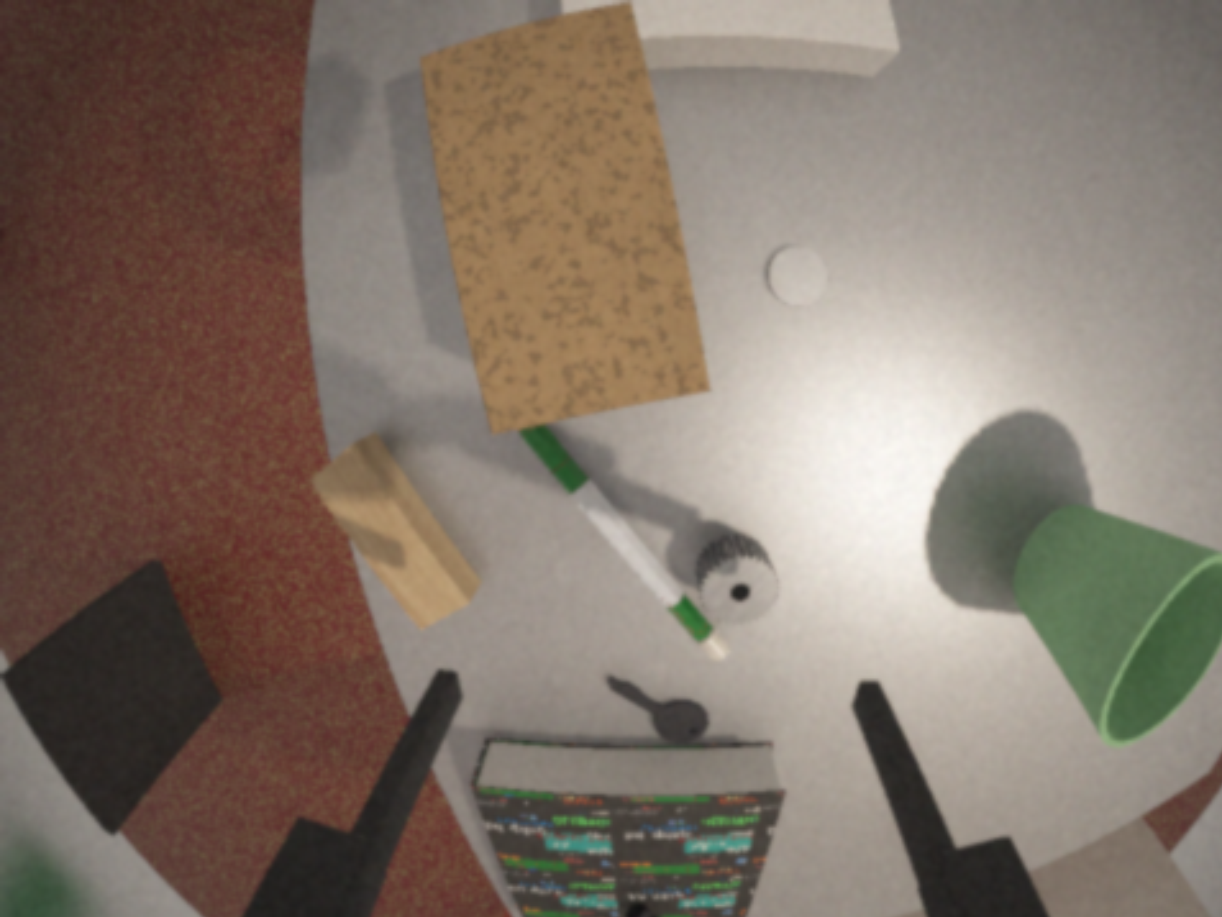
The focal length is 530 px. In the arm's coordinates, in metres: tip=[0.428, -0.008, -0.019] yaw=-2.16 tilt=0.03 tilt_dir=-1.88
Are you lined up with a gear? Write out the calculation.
Gear: pixel (736, 567)
Spot straight below the gripper: (654, 584)
Error right in the picture: about 0.026 m
Error up in the picture: about 0.013 m
Picture right, in the arm's axes = (cos(yaw), sin(yaw)) = (cos(-2.16), sin(-2.16)) = (-0.556, -0.831)
Picture up, in the arm's axes = (-sin(yaw), cos(yaw)) = (0.831, -0.556)
Move = error right * picture right + error up * picture up = 0.026 * (-0.556, -0.831) + 0.013 * (0.831, -0.556) = (-0.004, -0.029) m
New position = tip + move = (0.428, -0.008) + (-0.004, -0.029) = (0.424, -0.037) m
Distance to move = sqrt((-0.004)^2 + (-0.029)^2) = 0.029 m
Lined up (within 0.02 m)? 0.029 >= 0.02, so no
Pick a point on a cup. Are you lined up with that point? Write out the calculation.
Cup: pixel (1107, 608)
Spot straight below the gripper: (654, 584)
Error right in the picture: about 0.154 m
Error up in the picture: about 0.015 m (measured in the arm's xy plane; from this camera angle, the point appears below the landing spot)
Picture right, in the arm's axes = (cos(yaw), sin(yaw)) = (cos(-2.16), sin(-2.16)) = (-0.556, -0.831)
Picture up, in the arm's axes = (-sin(yaw), cos(yaw)) = (0.831, -0.556)
Move = error right * picture right + error up * picture up = 0.154 * (-0.556, -0.831) + 0.015 * (0.831, -0.556) = (-0.073, -0.136) m
New position = tip + move = (0.428, -0.008) + (-0.073, -0.136) = (0.355, -0.144) m
Distance to move = sqrt((-0.073)^2 + (-0.136)^2) = 0.154 m
Lined up (within 0.02 m)? 0.154 >= 0.02, so no
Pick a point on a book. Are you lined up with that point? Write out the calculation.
Book: pixel (628, 838)
Spot straight below the gripper: (654, 584)
Error right in the picture: about -0.010 m
Error up in the picture: about -0.125 m
Picture right, in the arm's axes = (cos(yaw), sin(yaw)) = (cos(-2.16), sin(-2.16)) = (-0.556, -0.831)
Picture up, in the arm's axes = (-sin(yaw), cos(yaw)) = (0.831, -0.556)
Move = error right * picture right + error up * picture up = -0.010 * (-0.556, -0.831) + (-0.125) * (0.831, -0.556) = (-0.098, 0.078) m
New position = tip + move = (0.428, -0.008) + (-0.098, 0.078) = (0.330, 0.070) m
Distance to move = sqrt((-0.098)^2 + 0.078^2) = 0.125 m
Lined up (within 0.02 m)? 0.125 >= 0.02, so no
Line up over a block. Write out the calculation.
Block: pixel (395, 531)
Spot straight below the gripper: (654, 584)
Error right in the picture: about -0.090 m
Error up in the picture: about 0.023 m
Picture right, in the arm's axes = (cos(yaw), sin(yaw)) = (cos(-2.16), sin(-2.16)) = (-0.556, -0.831)
Picture up, in the arm's axes = (-sin(yaw), cos(yaw)) = (0.831, -0.556)
Move = error right * picture right + error up * picture up = -0.090 * (-0.556, -0.831) + 0.023 * (0.831, -0.556) = (0.069, 0.062) m
New position = tip + move = (0.428, -0.008) + (0.069, 0.062) = (0.497, 0.054) m
Distance to move = sqrt(0.069^2 + 0.062^2) = 0.093 m
Lined up already (within 0.02 m)? 0.093 >= 0.02, so no
